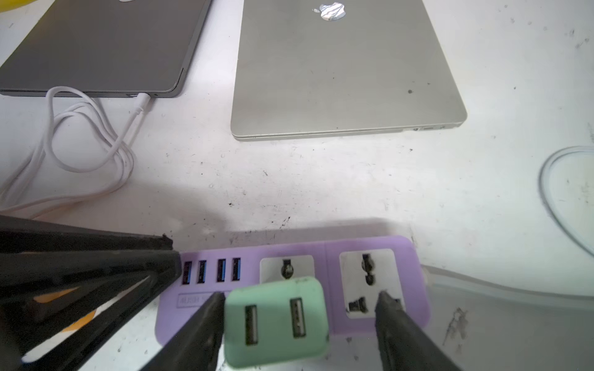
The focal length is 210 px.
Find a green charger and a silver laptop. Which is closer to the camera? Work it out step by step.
Green charger: at (275, 313), depth ≈ 7.7 cm
Silver laptop: at (355, 74), depth ≈ 20.8 cm
Depths: 7.7 < 20.8
Closer: green charger
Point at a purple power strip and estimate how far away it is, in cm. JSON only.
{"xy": [182, 298], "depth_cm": 12.5}
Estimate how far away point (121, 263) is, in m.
0.09
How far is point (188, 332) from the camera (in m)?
0.07
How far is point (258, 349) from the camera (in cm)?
7.3
